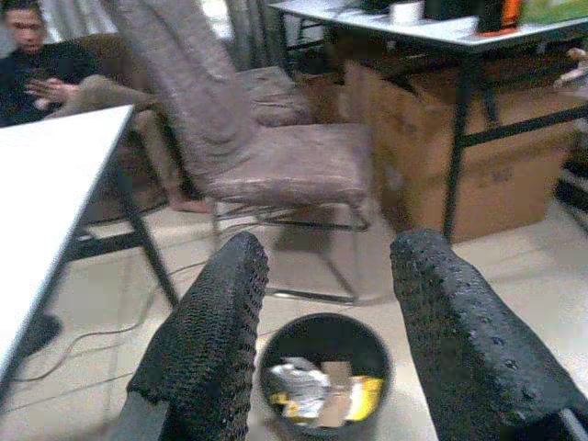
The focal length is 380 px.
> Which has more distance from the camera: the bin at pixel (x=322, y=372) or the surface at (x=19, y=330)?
bin at pixel (x=322, y=372)
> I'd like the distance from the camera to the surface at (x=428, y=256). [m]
0.081
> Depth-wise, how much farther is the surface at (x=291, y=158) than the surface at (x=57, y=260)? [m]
0.696
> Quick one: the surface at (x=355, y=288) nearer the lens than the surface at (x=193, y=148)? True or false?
false
